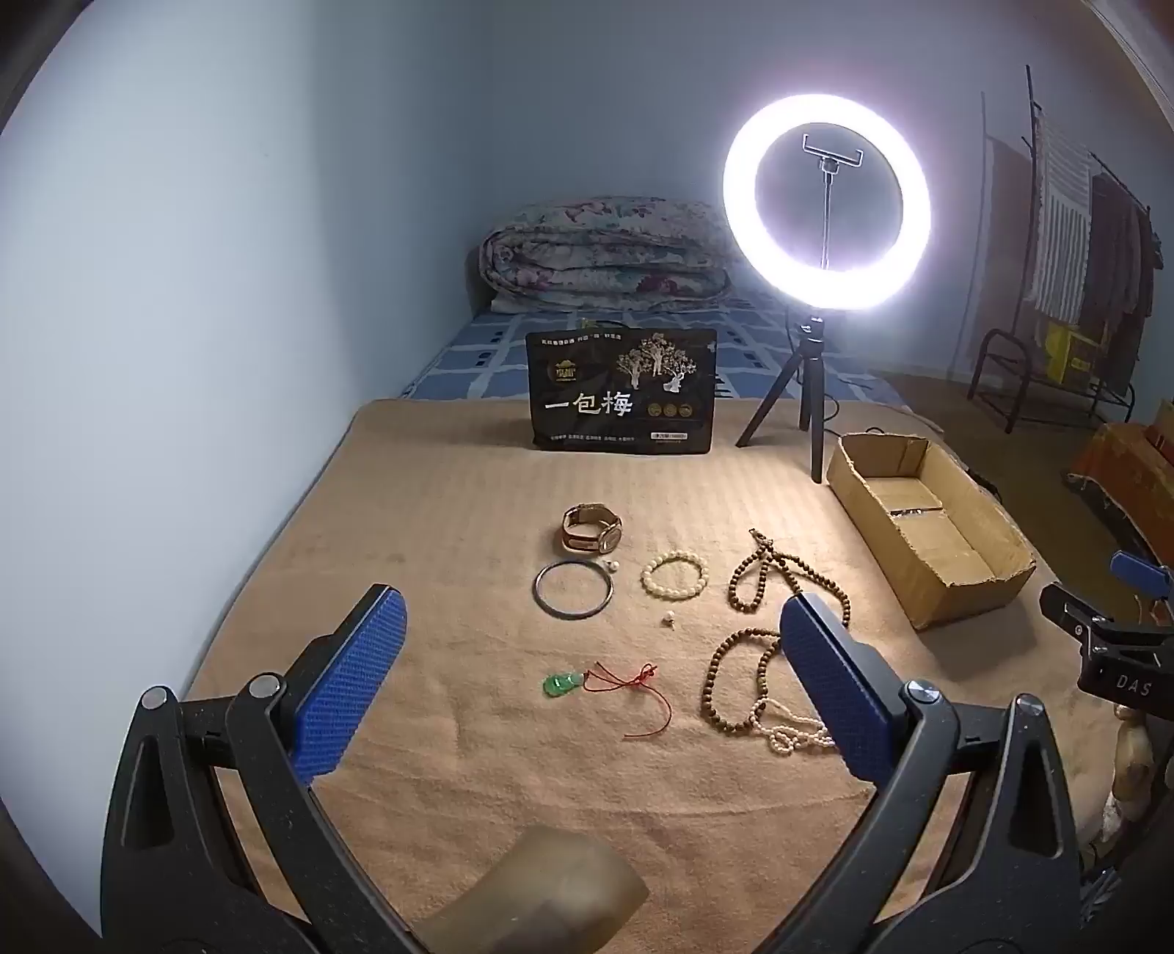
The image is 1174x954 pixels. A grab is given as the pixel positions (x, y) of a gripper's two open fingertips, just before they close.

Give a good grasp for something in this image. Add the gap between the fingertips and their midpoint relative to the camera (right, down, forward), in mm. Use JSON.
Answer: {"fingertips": [[553, 530], [631, 530]], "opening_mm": 79, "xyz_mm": [4, 68, 453]}

